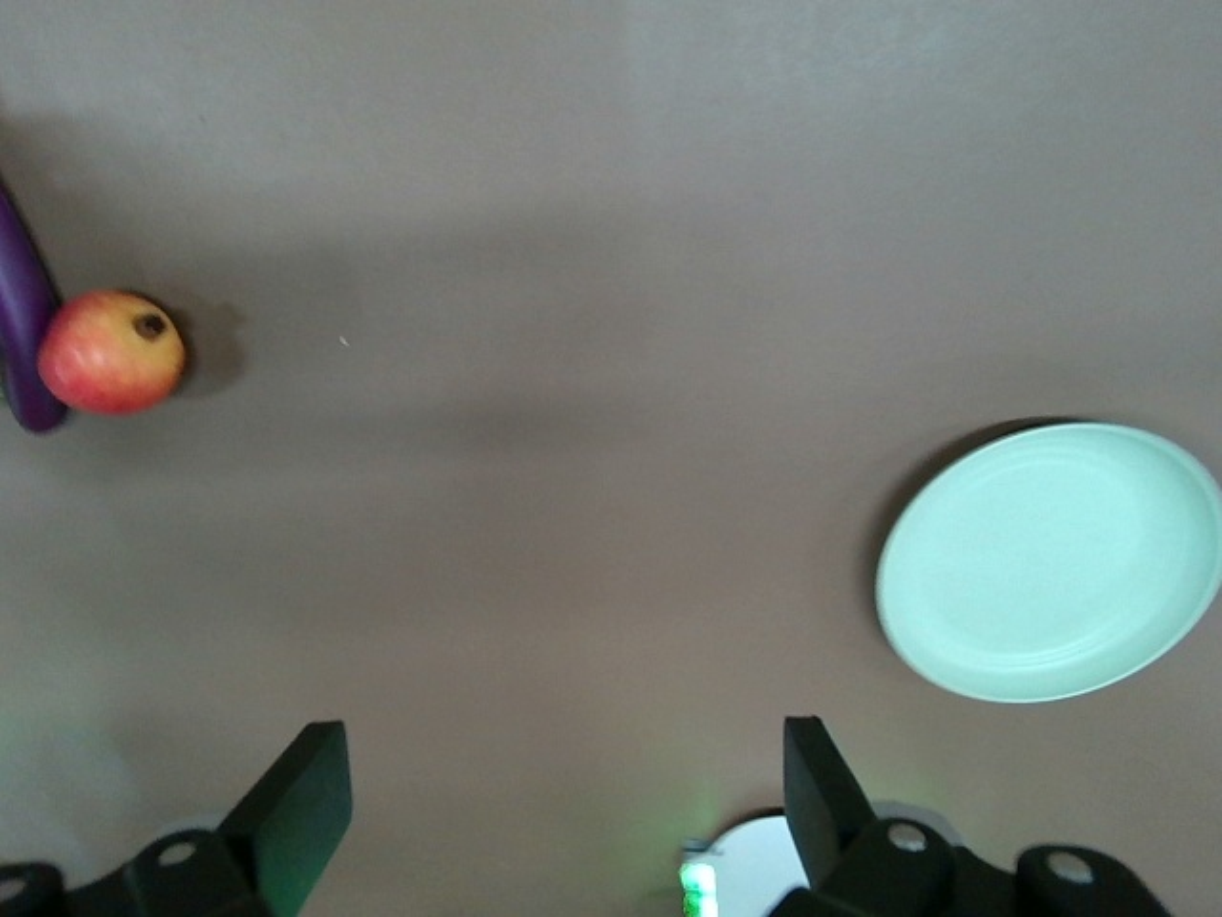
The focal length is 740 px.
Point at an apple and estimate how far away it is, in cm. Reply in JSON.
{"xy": [111, 352], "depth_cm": 43.4}
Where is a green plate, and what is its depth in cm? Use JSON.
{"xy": [1054, 562], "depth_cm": 51.9}
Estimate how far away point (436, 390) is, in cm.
50.5
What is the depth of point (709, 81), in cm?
41.4
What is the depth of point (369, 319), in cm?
48.7
